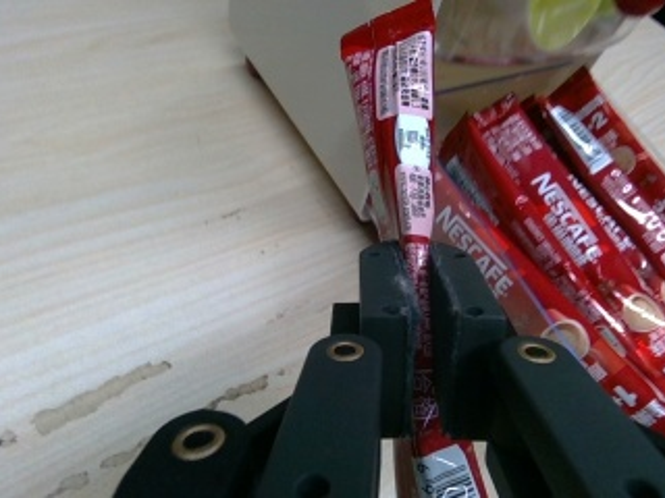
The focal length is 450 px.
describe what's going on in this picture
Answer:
a black gripper is holding a red stick packet upright over a pale wood-look surface with some worn patches. to the right there's a bunch of red nescafe packets, and behind them is a light-coloured boxy object with part of a see-through container in view.
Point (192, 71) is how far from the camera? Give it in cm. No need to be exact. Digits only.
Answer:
28
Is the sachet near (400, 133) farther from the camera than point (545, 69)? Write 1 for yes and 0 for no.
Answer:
0
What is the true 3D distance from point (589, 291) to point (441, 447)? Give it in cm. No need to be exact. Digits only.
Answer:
10
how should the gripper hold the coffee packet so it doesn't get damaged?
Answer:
gently, without squeezing hard enough to burst it
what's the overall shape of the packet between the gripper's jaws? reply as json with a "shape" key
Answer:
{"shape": "long, thin stick"}
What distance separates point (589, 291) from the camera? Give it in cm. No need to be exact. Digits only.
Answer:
15
